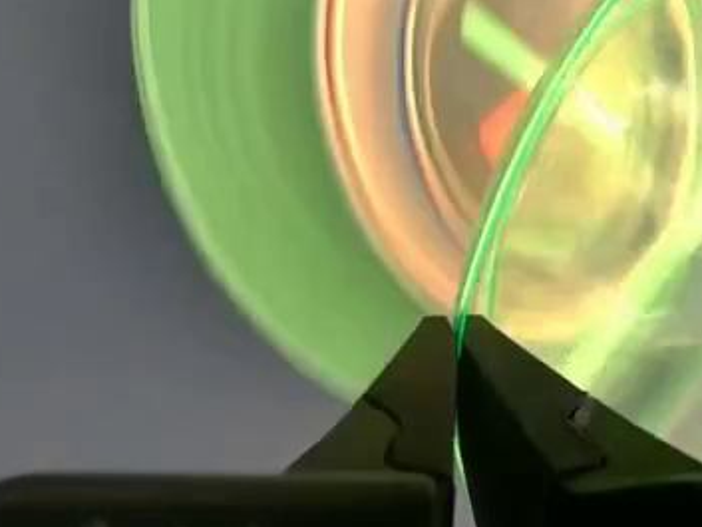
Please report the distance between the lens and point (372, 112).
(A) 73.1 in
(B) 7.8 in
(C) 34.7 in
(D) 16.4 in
(B) 7.8 in
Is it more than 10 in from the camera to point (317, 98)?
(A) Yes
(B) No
(B) No
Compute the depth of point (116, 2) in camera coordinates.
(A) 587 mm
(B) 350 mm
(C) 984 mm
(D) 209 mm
(D) 209 mm
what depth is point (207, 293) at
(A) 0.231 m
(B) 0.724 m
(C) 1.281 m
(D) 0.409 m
(A) 0.231 m
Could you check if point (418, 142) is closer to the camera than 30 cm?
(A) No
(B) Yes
(B) Yes
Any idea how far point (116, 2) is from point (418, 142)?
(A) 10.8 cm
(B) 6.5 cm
(A) 10.8 cm
